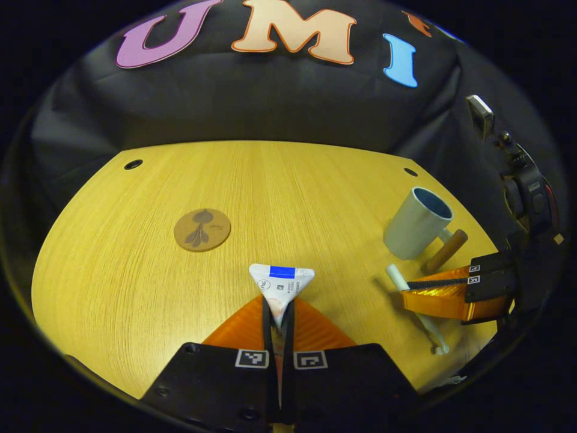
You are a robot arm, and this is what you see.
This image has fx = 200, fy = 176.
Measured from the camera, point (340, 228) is 303 mm away.
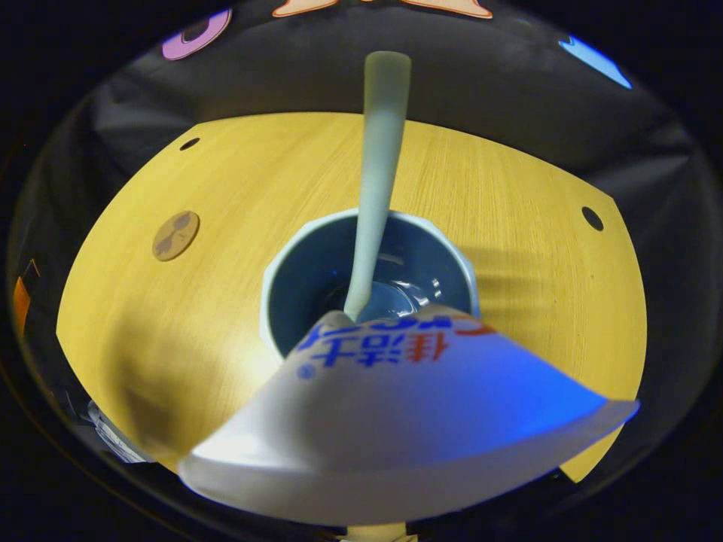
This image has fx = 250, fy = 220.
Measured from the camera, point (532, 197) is 289 mm away.
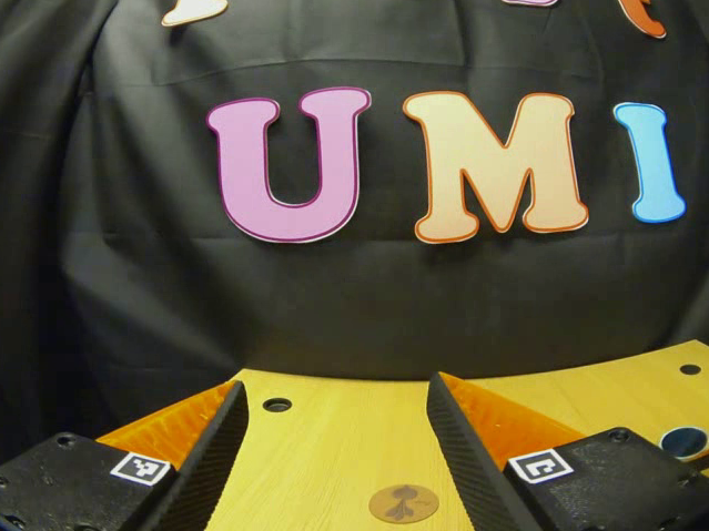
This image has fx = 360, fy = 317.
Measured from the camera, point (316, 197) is 623 mm away.
